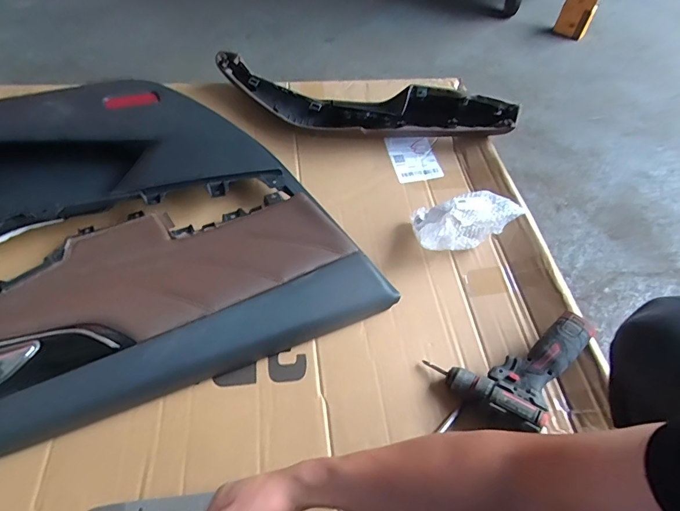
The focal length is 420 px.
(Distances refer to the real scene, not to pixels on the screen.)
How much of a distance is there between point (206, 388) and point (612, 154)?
1.071 meters

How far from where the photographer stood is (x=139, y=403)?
58.9 centimetres

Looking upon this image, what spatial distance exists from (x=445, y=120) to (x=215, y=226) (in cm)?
52.9

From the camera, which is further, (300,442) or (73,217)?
(73,217)

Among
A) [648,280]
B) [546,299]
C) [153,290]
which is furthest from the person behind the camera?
[648,280]

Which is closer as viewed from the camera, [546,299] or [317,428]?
[317,428]

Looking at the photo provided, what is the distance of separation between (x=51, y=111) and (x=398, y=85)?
0.724 m

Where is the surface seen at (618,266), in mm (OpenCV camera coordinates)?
(553, 21, 831)

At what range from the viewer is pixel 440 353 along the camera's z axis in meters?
0.664

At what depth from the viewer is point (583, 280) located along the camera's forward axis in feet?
2.639

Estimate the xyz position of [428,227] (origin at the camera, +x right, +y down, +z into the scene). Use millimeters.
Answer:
(156, -50, 739)

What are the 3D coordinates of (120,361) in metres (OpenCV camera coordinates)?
(-0.306, 0.148, 0.584)

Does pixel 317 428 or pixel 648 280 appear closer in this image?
pixel 317 428

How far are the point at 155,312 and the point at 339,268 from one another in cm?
28.6

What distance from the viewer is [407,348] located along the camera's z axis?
2.188 feet

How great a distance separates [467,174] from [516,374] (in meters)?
0.442

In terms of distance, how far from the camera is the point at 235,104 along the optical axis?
0.915m

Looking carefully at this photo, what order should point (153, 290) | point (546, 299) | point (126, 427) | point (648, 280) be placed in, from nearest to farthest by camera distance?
point (126, 427)
point (153, 290)
point (546, 299)
point (648, 280)

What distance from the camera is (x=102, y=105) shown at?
81.4 centimetres

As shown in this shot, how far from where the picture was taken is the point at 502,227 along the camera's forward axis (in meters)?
0.747

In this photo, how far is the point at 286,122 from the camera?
899 millimetres

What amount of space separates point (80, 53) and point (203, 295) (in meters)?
1.357

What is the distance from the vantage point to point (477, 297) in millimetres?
732
